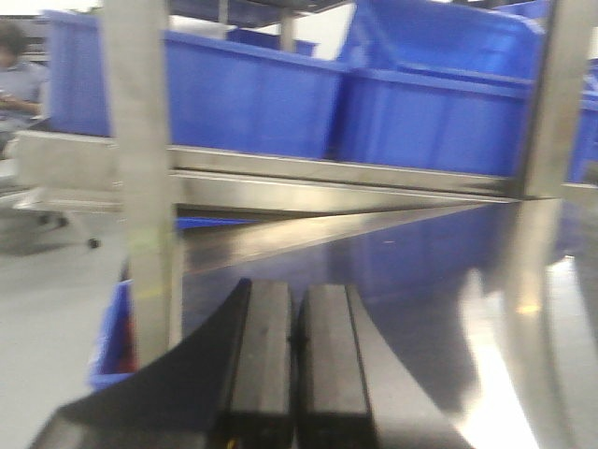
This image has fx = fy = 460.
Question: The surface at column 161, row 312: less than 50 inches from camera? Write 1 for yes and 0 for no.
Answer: 1

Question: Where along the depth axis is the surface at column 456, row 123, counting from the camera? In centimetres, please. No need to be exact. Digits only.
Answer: 76

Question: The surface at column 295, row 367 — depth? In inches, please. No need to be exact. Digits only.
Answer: 3

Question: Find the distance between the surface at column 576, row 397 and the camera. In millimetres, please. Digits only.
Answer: 303

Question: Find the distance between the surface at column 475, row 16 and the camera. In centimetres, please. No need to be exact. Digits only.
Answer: 99

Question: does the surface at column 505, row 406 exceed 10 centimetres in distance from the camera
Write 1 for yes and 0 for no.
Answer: 1

